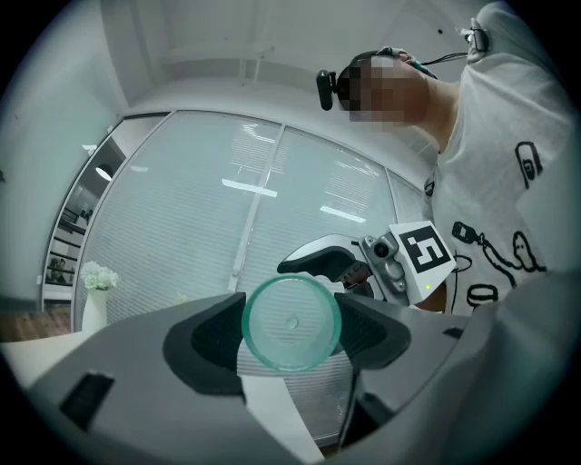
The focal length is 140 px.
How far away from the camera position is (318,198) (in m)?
0.848

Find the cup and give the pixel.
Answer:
(290, 324)

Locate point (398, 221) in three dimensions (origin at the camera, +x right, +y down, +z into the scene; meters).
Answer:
(0.922, -0.072, 0.985)

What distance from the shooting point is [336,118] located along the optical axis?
134.4cm

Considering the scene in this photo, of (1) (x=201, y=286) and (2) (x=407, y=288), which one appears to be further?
(1) (x=201, y=286)

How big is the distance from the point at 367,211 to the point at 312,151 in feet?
2.078

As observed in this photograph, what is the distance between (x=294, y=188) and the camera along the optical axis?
82.7 cm

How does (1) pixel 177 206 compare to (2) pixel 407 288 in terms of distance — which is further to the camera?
(1) pixel 177 206

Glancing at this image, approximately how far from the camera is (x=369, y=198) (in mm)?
985

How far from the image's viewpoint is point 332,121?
1.286m

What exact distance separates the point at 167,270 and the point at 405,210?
1.820 meters

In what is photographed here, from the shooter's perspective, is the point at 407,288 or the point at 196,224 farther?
the point at 196,224

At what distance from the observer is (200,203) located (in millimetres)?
648

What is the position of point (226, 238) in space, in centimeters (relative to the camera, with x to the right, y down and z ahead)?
(-30.5, 4.3, 62.7)

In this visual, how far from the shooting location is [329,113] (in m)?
1.345

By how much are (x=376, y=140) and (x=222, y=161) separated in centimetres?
185.4

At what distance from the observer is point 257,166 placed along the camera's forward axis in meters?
0.816

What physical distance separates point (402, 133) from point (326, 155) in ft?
7.696
